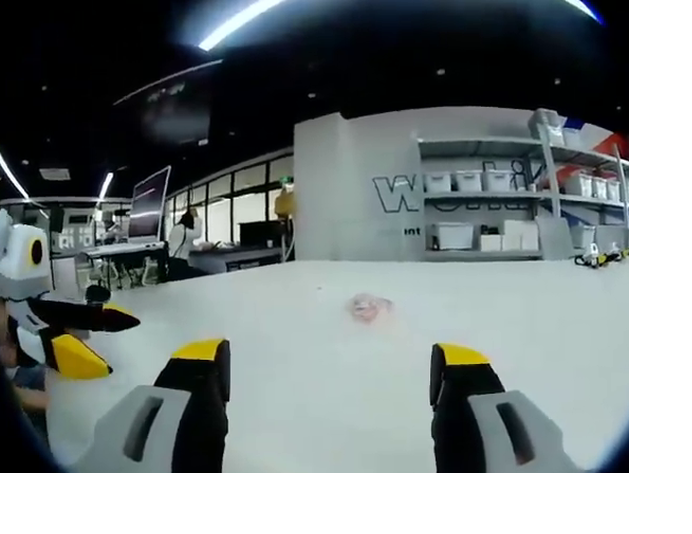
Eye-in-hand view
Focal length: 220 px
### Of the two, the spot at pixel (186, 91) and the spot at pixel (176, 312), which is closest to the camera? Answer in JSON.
{"answer": "spot at pixel (176, 312)"}

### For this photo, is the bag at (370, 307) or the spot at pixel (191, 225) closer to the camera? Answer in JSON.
{"answer": "bag at (370, 307)"}

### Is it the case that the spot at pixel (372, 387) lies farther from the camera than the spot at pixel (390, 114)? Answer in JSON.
{"answer": false}

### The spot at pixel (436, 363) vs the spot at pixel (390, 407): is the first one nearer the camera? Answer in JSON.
{"answer": true}

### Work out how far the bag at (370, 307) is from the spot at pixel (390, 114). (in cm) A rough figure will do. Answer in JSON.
{"answer_cm": 302}

